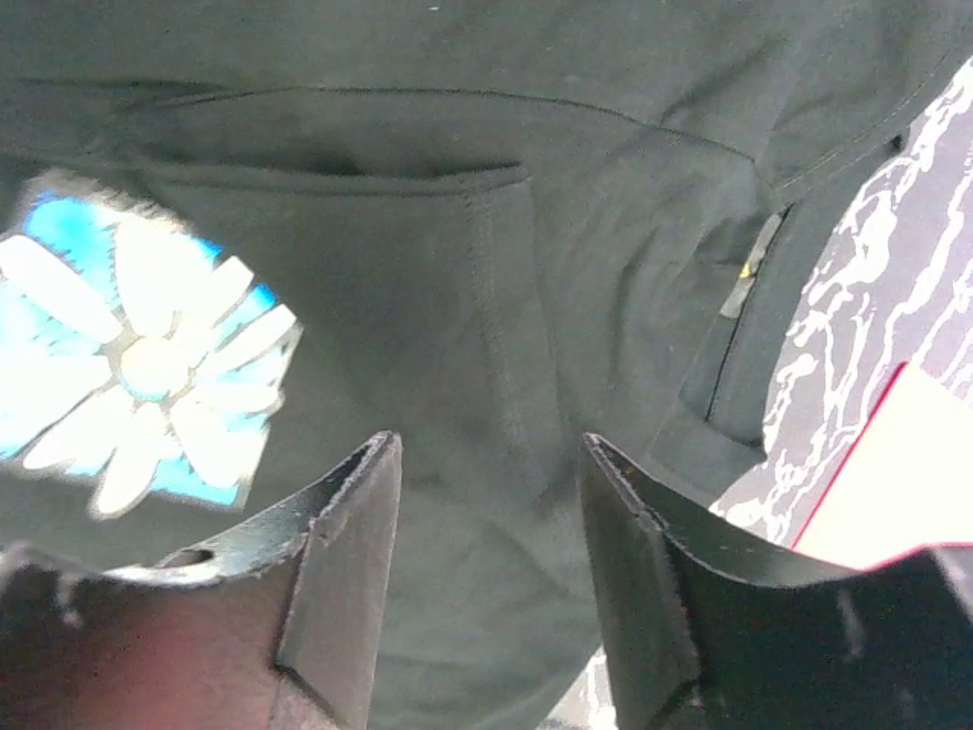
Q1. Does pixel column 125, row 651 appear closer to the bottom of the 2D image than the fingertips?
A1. Yes.

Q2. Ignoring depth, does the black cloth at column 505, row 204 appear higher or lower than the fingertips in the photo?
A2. The black cloth at column 505, row 204 is higher in the photo.

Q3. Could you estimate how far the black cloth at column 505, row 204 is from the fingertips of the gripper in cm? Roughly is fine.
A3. Around 8 centimetres to the black cloth.

